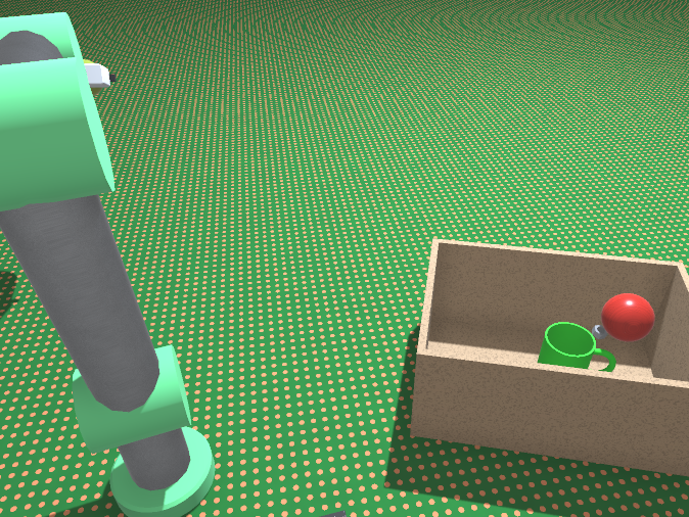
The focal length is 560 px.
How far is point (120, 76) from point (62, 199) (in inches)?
73.31

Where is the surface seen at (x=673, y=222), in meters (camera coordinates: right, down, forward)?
(0.735, -0.081, 1.233)

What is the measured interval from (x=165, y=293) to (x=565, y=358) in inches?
28.39

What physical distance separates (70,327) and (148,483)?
291 millimetres

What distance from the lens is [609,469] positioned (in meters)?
0.749

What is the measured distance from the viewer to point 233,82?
200.1cm

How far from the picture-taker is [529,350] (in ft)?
3.040

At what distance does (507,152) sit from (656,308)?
0.739 meters

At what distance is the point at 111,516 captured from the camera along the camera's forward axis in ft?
2.359

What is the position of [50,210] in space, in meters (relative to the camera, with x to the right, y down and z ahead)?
(-0.216, -0.035, 0.422)

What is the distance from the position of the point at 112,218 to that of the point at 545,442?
1.027 metres

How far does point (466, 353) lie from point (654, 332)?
30.3 cm

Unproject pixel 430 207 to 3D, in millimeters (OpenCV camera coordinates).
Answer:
(202, -117, 1303)

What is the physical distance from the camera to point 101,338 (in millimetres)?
525

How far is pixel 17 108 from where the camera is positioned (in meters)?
0.372

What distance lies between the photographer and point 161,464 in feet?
2.245

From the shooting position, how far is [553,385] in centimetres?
68.7

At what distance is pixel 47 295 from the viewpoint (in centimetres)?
48.1
